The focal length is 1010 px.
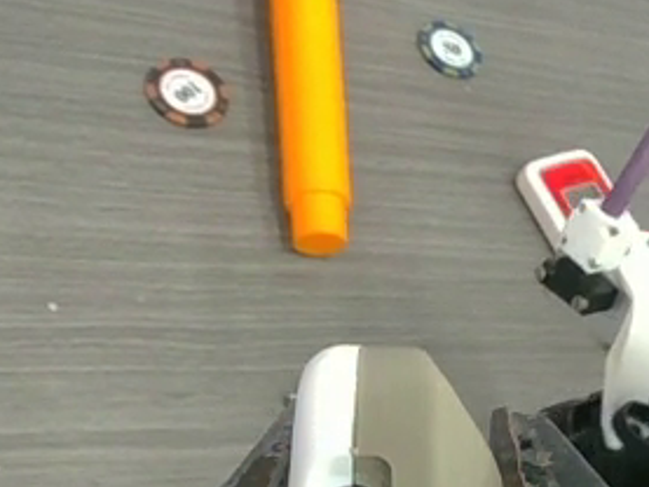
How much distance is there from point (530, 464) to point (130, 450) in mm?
318

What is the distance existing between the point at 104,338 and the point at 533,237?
0.781 ft

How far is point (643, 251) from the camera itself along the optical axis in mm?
336

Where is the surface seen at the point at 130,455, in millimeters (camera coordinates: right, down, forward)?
(-76, 85, 409)

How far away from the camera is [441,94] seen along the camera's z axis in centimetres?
57.6

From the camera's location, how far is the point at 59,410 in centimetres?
40.9

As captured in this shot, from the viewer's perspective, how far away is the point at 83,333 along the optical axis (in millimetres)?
429

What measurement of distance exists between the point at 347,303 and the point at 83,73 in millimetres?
164

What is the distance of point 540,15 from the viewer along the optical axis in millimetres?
645

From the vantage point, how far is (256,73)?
534mm

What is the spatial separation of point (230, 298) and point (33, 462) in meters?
0.112

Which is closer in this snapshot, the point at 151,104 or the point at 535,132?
the point at 151,104

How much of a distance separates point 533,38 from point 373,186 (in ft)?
0.587

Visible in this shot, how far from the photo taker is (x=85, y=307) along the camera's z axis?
435mm

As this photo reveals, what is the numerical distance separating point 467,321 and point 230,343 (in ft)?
0.403

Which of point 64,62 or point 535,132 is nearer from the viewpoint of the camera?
point 64,62

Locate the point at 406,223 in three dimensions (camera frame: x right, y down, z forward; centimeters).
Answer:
(4.3, -1.0, 51.9)

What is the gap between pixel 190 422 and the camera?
425mm

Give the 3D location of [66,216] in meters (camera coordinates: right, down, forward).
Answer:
(-0.110, -0.011, 0.455)

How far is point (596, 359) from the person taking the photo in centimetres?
51.8
